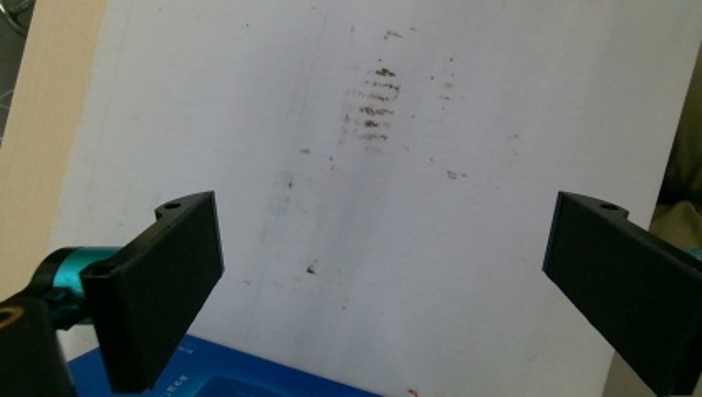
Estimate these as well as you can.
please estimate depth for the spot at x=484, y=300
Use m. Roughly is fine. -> Approximately 0.30 m.
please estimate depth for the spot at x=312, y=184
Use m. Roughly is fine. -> Approximately 0.31 m.
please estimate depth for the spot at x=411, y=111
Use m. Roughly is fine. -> Approximately 0.30 m.
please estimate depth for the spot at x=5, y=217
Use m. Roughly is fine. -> Approximately 0.35 m.
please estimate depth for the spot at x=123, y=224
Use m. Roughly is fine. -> Approximately 0.32 m.
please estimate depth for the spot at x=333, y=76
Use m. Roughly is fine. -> Approximately 0.31 m.
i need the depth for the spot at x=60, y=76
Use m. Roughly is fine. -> Maybe 0.34 m.
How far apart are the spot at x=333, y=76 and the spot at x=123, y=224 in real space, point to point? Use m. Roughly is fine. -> ~0.23 m
